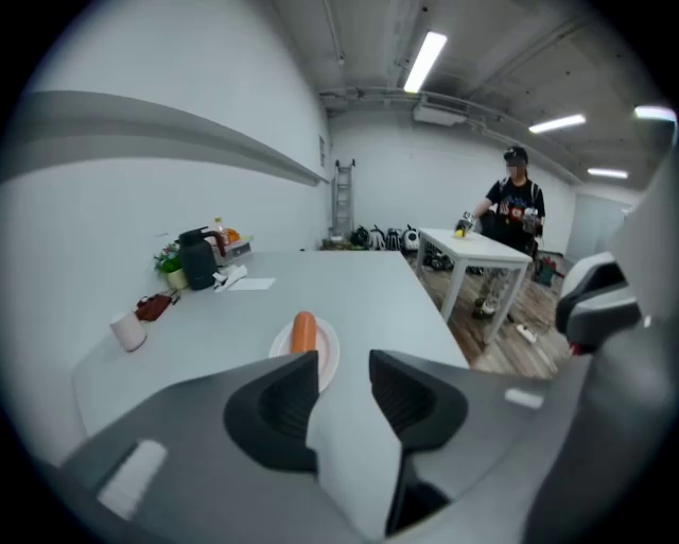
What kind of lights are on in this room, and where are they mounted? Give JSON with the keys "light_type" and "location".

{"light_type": "long tube-style lights", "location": "ceiling"}

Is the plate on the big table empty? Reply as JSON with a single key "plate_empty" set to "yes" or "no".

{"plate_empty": "no"}

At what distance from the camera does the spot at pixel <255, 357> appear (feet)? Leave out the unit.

0.8

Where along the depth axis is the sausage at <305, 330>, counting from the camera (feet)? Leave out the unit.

0.9

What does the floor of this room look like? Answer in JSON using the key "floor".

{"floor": "brownish-grey wood-look planks"}

